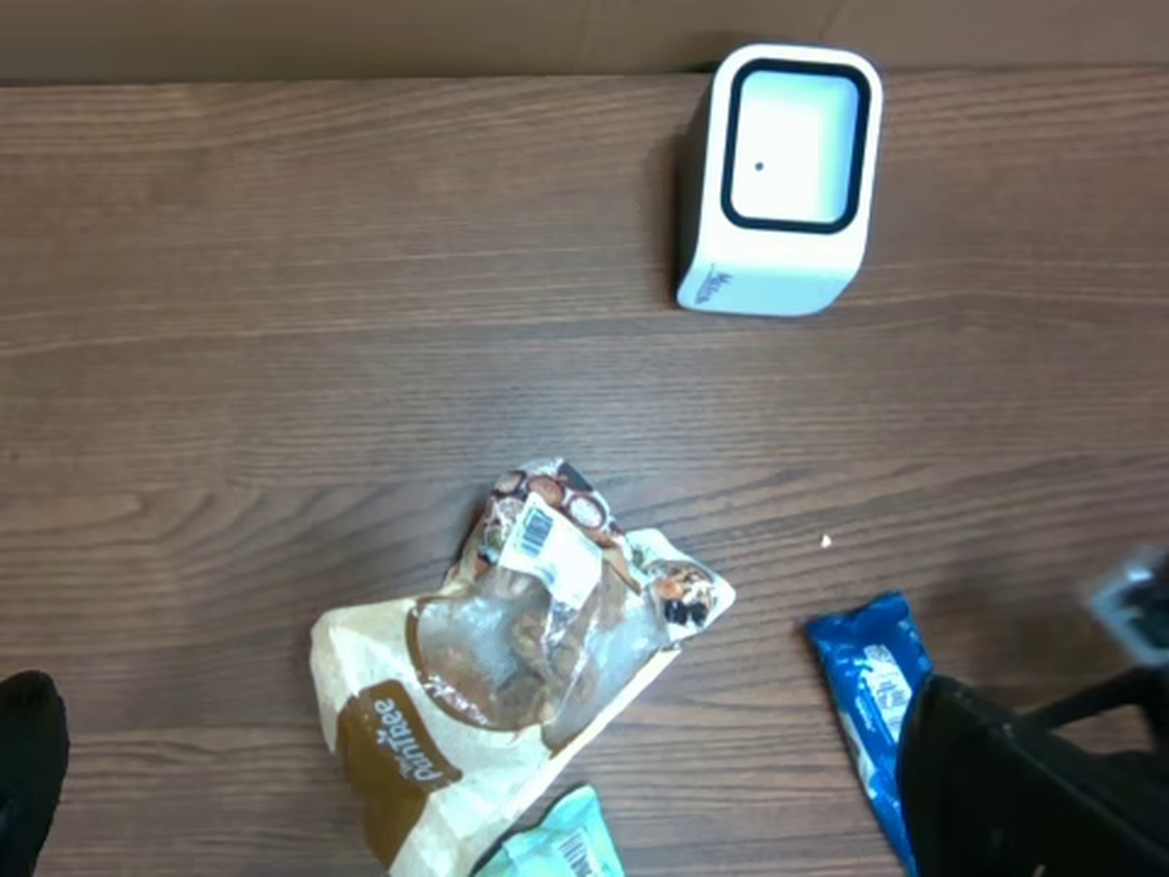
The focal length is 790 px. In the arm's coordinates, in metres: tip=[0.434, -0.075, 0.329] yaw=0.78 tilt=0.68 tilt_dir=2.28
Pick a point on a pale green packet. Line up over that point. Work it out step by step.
Pale green packet: at (573, 831)
Where the gripper would land: (431, 648)
Error right in the picture ≈ 0.073 m
Error up in the picture ≈ -0.089 m
Picture right, in the arm's axes = (cos(yaw), sin(yaw)) = (cos(0.78), sin(0.78)) = (0.711, 0.703)
Picture up, in the arm's axes = (-sin(yaw), cos(yaw)) = (-0.703, 0.711)
Move = error right · picture right + error up · picture up = 0.073 · (0.711, 0.703) + (-0.089) · (-0.703, 0.711) = (0.114, -0.012) m
Target = tip + move = (0.434, -0.075) + (0.114, -0.012) = (0.548, -0.087) m
Length of the move = √(0.114² + (-0.012)²) = 0.115 m
Lined up before the move (within 0.02 m)? 0.115 ≥ 0.02, so no
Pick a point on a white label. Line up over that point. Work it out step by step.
White label: at (546, 551)
Where the gripper would land: (431, 648)
Error right in the picture ≈ 0.057 m
Error up in the picture ≈ 0.048 m
Picture right, in the arm's axes = (cos(yaw), sin(yaw)) = (cos(0.78), sin(0.78)) = (0.711, 0.703)
Picture up, in the arm's axes = (-sin(yaw), cos(yaw)) = (-0.703, 0.711)
Move = error right · picture right + error up · picture up = 0.057 · (0.711, 0.703) + 0.048 · (-0.703, 0.711) = (0.007, 0.074) m
Target = tip + move = (0.434, -0.075) + (0.007, 0.074) = (0.441, -0.001) m
Length of the move = √(0.007² + 0.074²) = 0.074 m
Lined up before the move (within 0.02 m)? 0.074 ≥ 0.02, so no
